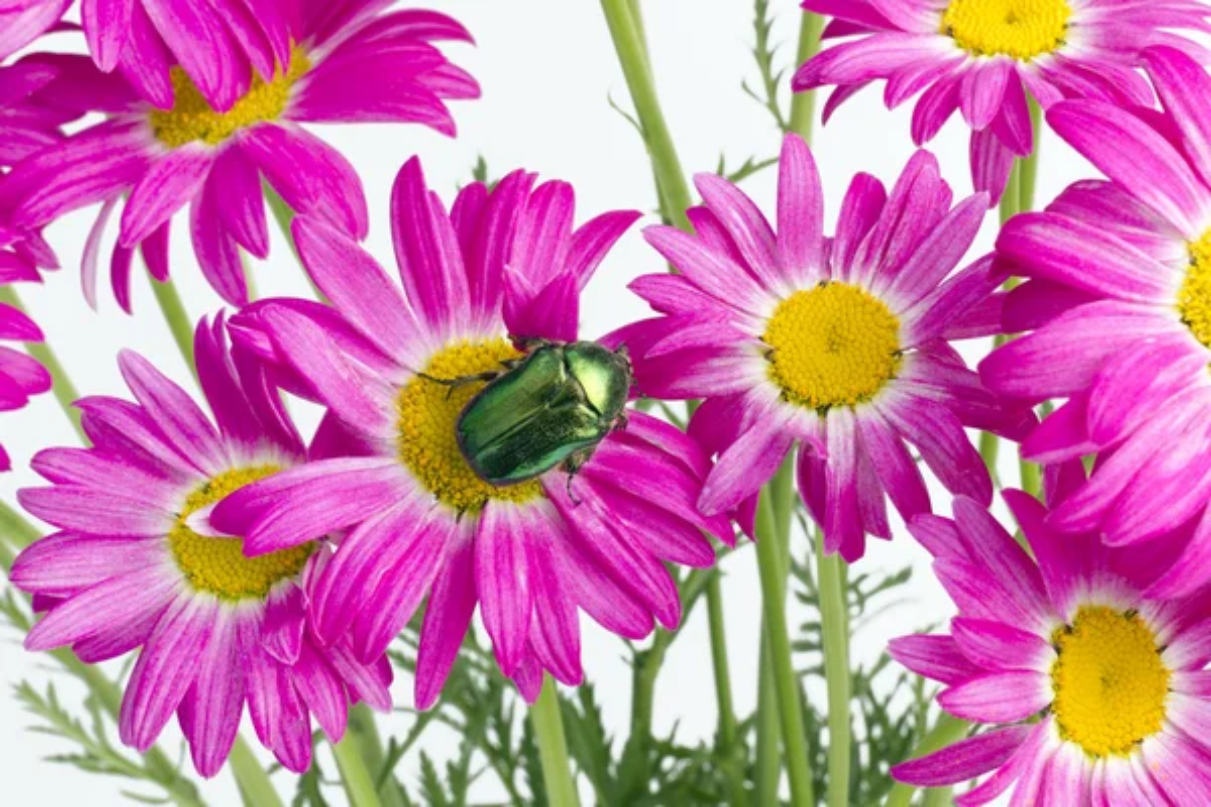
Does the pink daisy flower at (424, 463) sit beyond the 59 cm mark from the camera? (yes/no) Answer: no
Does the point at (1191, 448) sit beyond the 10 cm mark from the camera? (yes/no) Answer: yes
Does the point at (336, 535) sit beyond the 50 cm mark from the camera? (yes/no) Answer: no
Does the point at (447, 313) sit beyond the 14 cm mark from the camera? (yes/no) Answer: yes
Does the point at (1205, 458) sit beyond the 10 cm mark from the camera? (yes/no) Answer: yes
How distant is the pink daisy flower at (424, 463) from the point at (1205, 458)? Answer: about 7.2 cm
